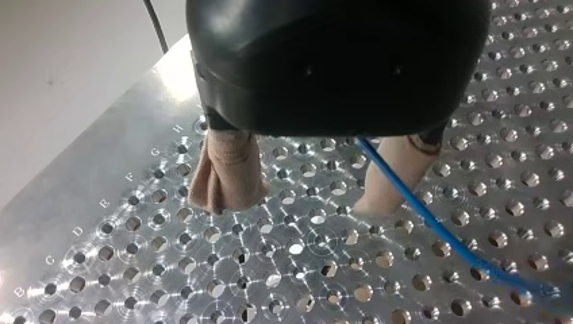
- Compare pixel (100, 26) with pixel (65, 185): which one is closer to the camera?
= pixel (65, 185)
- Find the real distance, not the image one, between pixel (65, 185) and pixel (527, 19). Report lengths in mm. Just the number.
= 306
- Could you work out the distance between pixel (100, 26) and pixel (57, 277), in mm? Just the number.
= 1285
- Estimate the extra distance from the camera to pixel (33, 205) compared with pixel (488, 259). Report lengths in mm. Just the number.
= 36
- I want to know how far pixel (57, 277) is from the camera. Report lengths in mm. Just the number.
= 215
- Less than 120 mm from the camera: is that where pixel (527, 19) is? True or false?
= False
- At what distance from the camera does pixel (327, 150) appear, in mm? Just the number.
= 236
